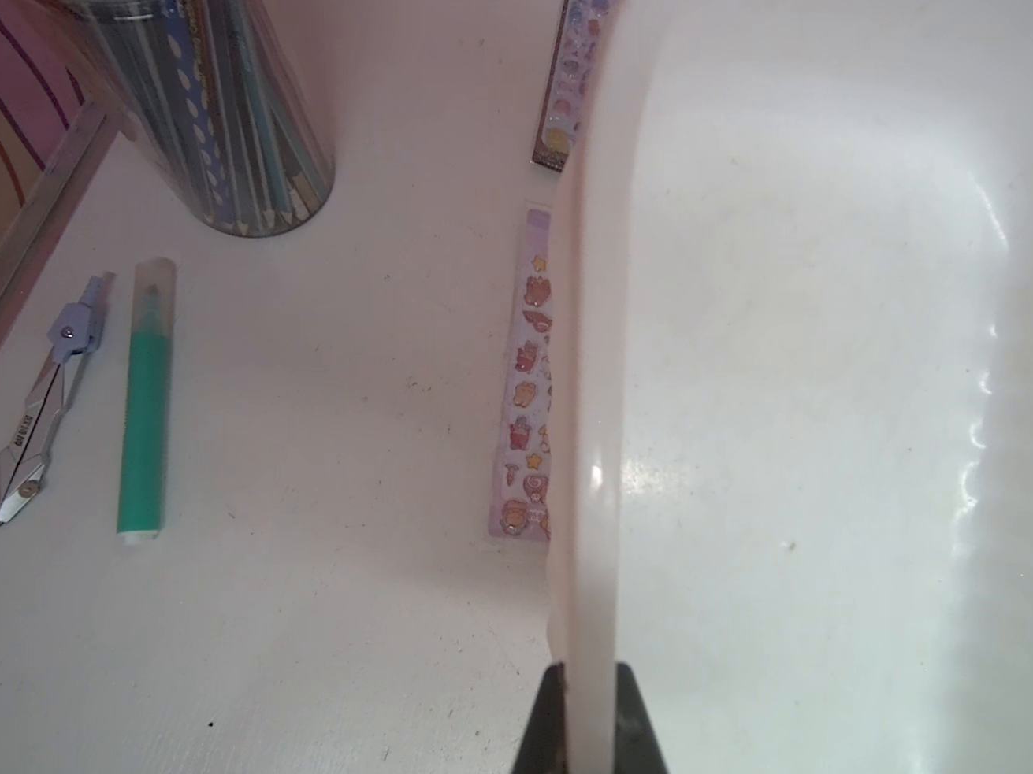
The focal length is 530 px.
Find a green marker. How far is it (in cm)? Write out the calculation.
Pixel: (147, 394)
Edges: (139, 535), (158, 258)
Apparent span = √((158 − 139)² + (535 − 258)²) = 278 px
Physical span ≈ 14.0 cm
Distance from the camera = focal length × physical span / apparent span = 530 × 14.0 / 278 = 26.7 cm
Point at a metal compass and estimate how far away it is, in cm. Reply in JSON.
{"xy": [49, 411], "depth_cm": 26.3}
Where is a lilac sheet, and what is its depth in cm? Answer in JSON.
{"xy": [527, 378], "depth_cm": 31.4}
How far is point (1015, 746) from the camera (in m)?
0.159
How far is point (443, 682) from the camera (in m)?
0.269
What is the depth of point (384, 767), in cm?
25.7
